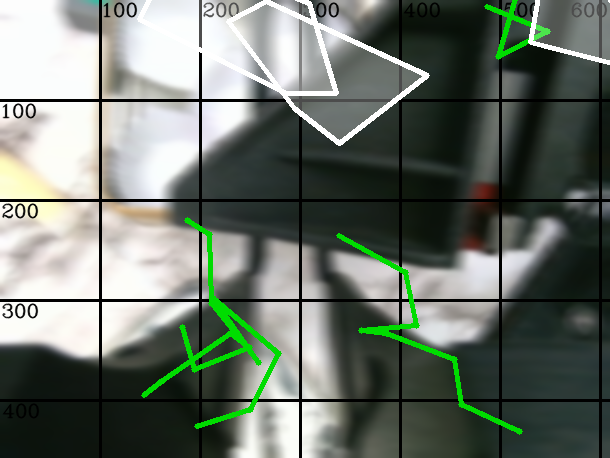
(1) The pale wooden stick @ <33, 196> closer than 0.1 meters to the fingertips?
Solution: no
